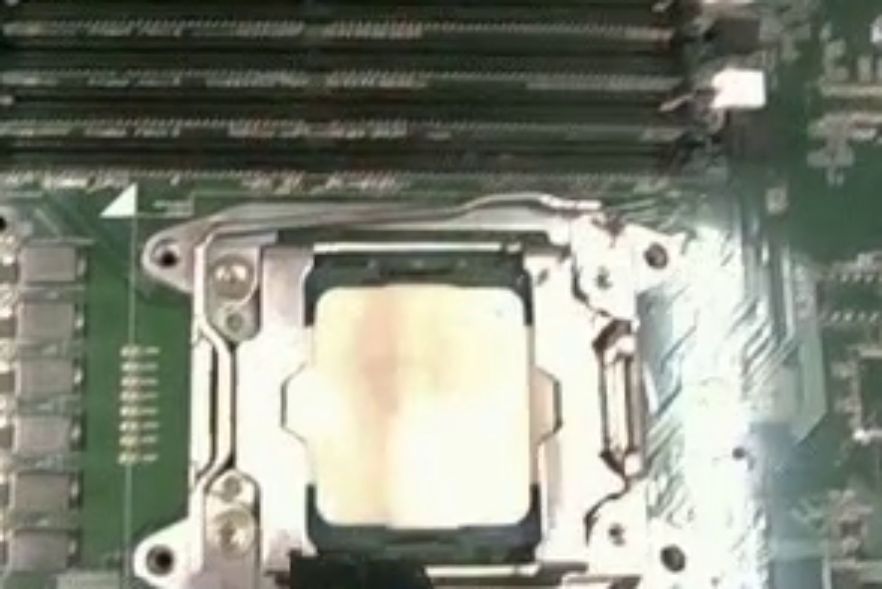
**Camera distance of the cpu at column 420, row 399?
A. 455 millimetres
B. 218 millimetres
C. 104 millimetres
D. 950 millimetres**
B

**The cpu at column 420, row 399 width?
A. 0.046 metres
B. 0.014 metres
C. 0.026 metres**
A

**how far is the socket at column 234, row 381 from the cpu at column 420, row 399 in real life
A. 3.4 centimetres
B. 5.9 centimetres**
A

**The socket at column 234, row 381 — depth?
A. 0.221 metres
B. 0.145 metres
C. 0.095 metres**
A

